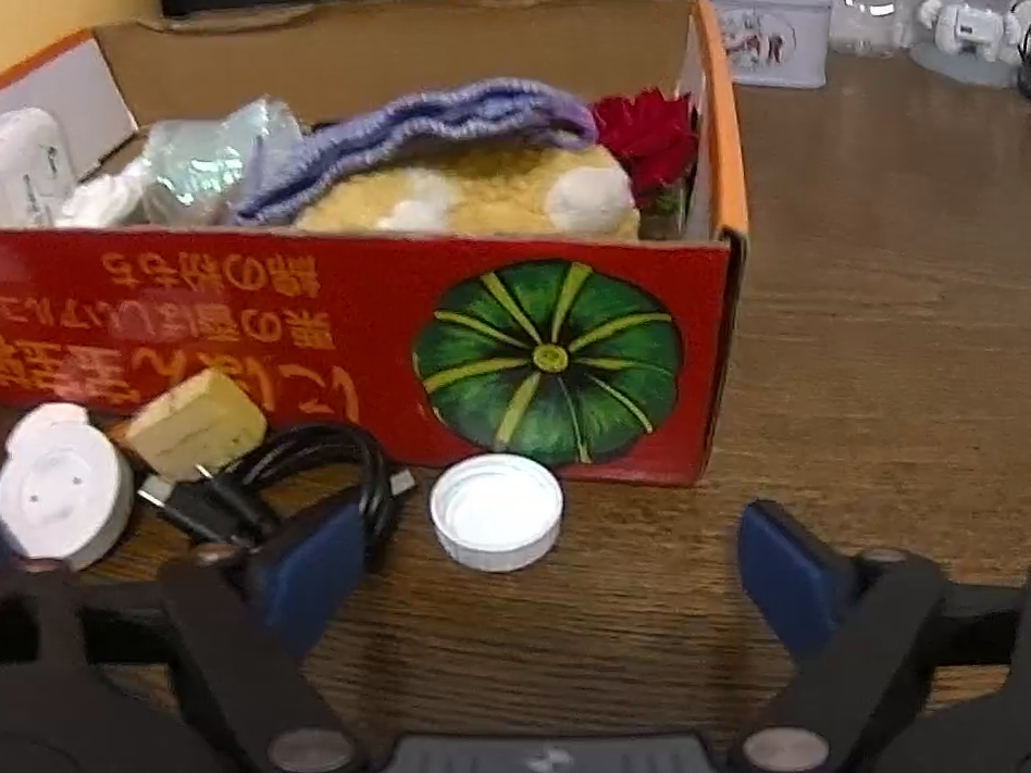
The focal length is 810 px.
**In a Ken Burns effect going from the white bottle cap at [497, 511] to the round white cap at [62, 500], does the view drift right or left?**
left

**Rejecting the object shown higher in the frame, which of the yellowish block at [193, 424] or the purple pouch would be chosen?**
the yellowish block

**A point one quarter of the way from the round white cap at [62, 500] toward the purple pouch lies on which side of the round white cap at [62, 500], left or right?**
right

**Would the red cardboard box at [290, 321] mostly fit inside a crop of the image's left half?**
yes

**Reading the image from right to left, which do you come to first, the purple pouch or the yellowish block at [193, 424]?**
the purple pouch

